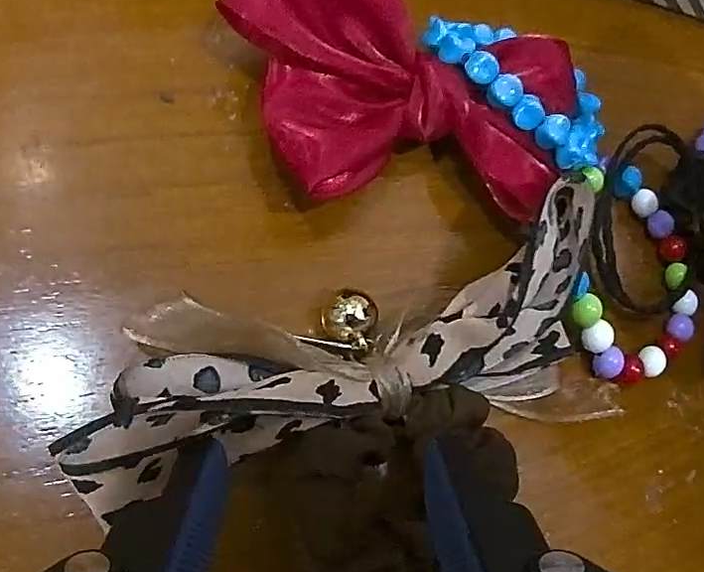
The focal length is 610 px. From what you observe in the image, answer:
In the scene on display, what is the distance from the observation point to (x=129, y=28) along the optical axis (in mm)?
162

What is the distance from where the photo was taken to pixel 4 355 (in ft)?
0.430

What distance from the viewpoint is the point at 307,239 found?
159 mm

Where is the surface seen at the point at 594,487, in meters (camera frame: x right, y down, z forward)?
(0.072, 0.059, 0.163)

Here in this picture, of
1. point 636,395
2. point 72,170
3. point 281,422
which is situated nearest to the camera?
point 281,422

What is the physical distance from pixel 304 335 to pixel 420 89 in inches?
2.84

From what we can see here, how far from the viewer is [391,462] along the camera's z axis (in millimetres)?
125

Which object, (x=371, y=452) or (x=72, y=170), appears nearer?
(x=371, y=452)

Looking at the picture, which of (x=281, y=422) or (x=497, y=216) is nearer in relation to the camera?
(x=281, y=422)

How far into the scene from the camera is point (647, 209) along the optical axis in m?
0.184

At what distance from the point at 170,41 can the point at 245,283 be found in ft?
0.254

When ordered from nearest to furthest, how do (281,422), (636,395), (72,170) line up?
1. (281,422)
2. (72,170)
3. (636,395)

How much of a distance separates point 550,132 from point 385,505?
10.8cm

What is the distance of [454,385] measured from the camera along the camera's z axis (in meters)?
0.142

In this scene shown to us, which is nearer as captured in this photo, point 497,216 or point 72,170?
point 72,170

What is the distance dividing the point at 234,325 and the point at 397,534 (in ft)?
0.185

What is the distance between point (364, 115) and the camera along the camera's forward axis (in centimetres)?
15.3

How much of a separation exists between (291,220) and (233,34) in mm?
62

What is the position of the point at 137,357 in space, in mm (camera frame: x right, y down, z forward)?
(-51, 17, 140)

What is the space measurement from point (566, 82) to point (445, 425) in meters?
0.116

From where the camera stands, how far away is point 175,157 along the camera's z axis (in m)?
0.155

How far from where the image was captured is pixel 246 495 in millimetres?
138

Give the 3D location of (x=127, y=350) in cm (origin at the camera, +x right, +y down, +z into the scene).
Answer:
(-5.4, 1.5, 14.0)
